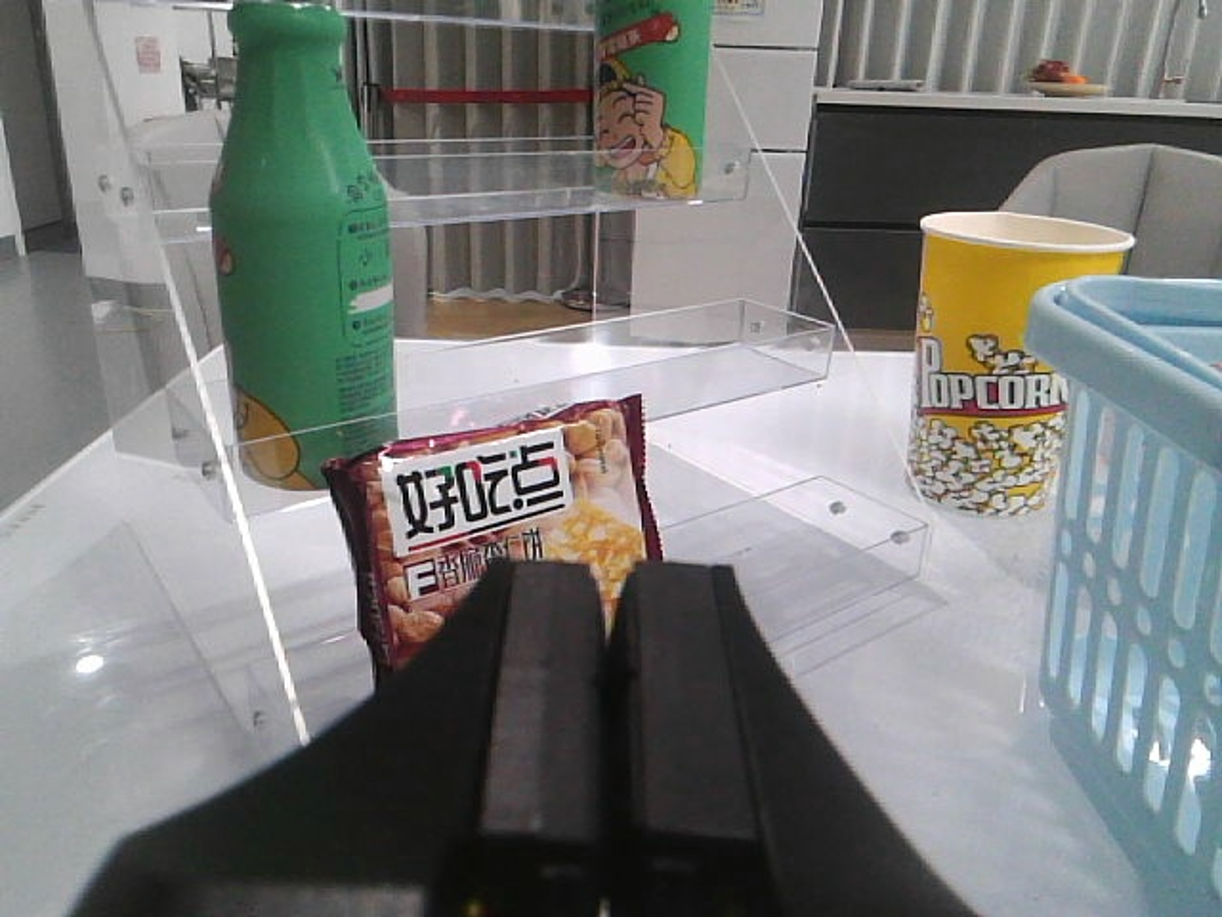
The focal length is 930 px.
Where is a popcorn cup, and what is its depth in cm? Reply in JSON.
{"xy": [1007, 363], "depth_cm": 55.7}
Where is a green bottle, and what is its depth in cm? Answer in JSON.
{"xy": [302, 251], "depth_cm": 34.5}
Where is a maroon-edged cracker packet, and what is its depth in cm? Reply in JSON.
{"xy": [506, 514], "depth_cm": 37.0}
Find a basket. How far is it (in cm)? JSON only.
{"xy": [1125, 363], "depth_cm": 29.5}
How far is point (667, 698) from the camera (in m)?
0.086
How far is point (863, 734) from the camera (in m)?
0.402
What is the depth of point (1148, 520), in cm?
31.3
